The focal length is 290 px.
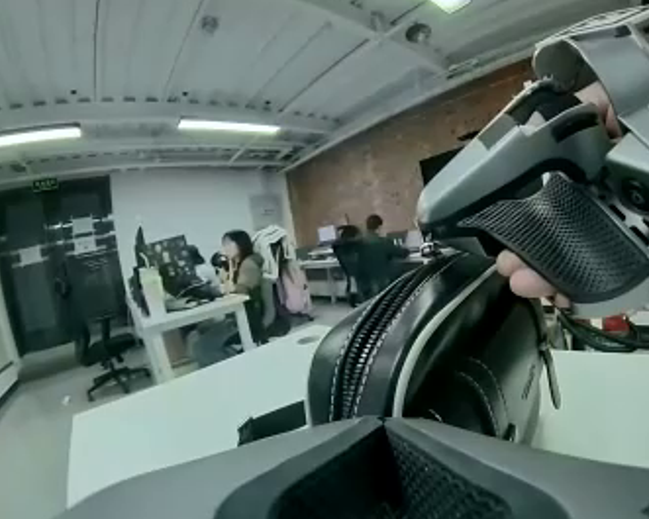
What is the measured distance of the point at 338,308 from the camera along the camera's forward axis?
4.381m

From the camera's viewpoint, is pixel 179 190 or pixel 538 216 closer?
pixel 538 216

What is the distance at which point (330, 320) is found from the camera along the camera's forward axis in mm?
3831

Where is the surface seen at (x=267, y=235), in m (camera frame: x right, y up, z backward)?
(-0.436, 0.180, -2.282)

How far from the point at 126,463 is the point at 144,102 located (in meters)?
3.759

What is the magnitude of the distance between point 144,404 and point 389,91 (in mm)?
4142

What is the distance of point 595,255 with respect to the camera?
3.85 inches

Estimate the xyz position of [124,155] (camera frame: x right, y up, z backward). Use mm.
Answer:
(-2889, 1483, -3873)

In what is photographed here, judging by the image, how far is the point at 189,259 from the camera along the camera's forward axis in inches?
63.91

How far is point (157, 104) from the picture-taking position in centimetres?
303.9

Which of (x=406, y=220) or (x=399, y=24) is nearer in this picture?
(x=399, y=24)

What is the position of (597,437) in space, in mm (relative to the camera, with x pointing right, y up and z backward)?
(243, -165, -172)

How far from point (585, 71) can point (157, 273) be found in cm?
179.0

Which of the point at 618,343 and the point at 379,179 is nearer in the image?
the point at 618,343

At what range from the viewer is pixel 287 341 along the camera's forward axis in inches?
27.98

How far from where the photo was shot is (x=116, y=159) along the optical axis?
3.809 metres

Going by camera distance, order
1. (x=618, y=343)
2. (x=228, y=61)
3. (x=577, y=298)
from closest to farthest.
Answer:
1. (x=577, y=298)
2. (x=618, y=343)
3. (x=228, y=61)

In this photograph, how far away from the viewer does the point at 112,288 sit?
387.3 cm

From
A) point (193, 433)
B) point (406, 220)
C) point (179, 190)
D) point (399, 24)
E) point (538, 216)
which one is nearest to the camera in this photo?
point (538, 216)

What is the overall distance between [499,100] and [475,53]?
71.3cm

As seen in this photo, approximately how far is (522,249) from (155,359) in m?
2.836

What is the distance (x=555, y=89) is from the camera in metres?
0.111

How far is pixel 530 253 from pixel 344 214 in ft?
14.981
